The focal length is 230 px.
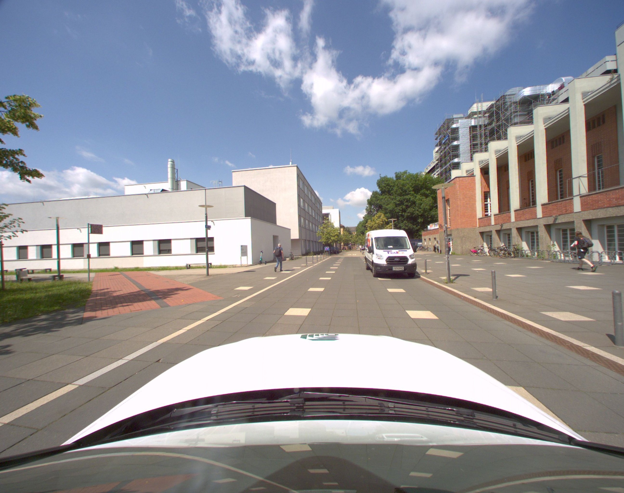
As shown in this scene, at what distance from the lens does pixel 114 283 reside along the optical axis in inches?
442

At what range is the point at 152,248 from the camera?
23690 millimetres

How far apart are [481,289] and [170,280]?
1360 centimetres

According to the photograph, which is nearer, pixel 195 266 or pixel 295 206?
pixel 195 266

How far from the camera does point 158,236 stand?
23.5 meters

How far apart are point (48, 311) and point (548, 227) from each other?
27.1 metres

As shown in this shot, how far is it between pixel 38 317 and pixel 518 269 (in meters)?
18.0

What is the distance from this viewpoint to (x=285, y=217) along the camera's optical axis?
135 feet

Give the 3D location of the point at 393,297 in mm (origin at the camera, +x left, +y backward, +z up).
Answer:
(-2215, -6701, -1476)

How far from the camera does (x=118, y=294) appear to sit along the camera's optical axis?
7.96 metres

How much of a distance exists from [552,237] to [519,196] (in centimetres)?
801

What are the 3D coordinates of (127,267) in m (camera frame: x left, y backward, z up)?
(19.41, -23.95, -2.22)

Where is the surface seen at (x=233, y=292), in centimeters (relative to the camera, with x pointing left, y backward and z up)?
(282, -792, -158)

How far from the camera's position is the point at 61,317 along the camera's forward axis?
5.17 meters

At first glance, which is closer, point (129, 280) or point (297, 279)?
point (297, 279)

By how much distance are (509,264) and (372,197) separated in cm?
5197

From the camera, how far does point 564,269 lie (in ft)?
36.0

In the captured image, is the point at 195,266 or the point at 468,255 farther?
the point at 468,255

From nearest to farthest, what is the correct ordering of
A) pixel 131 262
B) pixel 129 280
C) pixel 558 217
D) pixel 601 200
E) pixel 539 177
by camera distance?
pixel 129 280
pixel 601 200
pixel 558 217
pixel 539 177
pixel 131 262

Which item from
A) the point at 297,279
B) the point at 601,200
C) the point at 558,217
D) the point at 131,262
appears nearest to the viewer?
the point at 297,279

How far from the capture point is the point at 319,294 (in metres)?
7.56

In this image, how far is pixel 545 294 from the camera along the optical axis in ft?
21.3

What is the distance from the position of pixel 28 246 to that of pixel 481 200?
5093cm
